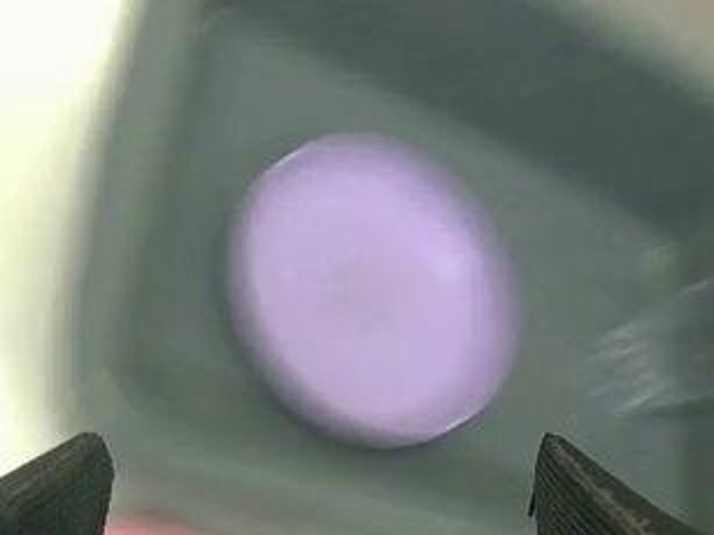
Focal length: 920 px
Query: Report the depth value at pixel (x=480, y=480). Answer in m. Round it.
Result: About 0.57 m
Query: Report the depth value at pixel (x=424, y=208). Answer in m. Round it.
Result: About 0.61 m
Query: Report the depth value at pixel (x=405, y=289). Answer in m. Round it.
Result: About 0.58 m
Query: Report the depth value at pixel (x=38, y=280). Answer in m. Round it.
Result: About 0.48 m
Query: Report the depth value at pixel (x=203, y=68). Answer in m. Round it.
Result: About 0.58 m
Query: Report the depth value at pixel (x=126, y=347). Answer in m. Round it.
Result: About 0.34 m
